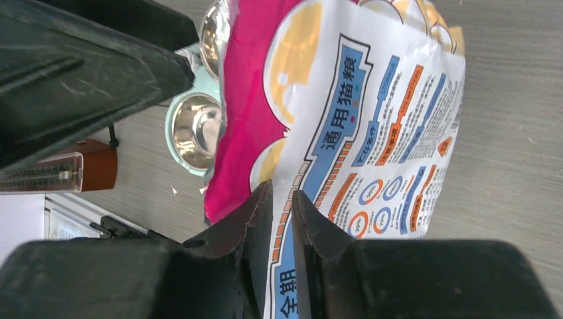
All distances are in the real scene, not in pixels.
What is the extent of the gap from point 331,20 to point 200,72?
33.8 cm

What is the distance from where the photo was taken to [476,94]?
0.339m

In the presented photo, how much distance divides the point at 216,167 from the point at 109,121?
45 millimetres

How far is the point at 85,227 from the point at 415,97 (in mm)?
753

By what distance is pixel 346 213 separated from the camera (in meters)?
0.215

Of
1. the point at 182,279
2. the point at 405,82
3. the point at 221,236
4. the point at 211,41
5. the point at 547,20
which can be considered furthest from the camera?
the point at 211,41

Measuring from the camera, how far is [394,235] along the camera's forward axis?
266 mm

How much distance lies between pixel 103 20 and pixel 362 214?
0.678 feet

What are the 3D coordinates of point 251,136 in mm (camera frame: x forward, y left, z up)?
(130, 14, 11)

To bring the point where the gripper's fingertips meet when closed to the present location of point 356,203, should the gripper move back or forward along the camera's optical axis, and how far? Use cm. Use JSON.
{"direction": "forward", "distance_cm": 6.8}

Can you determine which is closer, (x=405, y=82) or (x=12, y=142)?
(x=12, y=142)

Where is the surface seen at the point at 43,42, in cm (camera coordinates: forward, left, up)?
(9.0, 7.6, 3.7)

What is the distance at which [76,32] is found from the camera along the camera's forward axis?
0.297 feet

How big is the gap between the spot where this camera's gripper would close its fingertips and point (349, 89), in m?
0.066

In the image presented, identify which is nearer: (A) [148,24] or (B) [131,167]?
(A) [148,24]

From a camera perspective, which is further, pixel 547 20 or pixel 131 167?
pixel 131 167

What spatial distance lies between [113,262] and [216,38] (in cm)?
43.9

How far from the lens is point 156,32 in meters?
0.143

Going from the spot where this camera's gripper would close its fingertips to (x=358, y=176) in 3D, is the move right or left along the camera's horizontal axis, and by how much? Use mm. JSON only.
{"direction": "right", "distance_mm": 55}

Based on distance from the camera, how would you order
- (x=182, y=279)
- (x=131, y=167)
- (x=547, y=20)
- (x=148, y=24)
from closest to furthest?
(x=182, y=279)
(x=148, y=24)
(x=547, y=20)
(x=131, y=167)

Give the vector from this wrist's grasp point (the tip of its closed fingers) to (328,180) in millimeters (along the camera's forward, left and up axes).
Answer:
(29, -31, 4)

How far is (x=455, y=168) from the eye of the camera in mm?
359

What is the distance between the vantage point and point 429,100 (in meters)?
0.196

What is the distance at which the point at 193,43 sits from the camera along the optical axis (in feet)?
0.495

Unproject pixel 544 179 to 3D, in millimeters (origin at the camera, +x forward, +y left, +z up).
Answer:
(325, -299, -21)

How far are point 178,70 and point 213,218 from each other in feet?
0.225

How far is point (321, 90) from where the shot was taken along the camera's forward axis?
137 mm
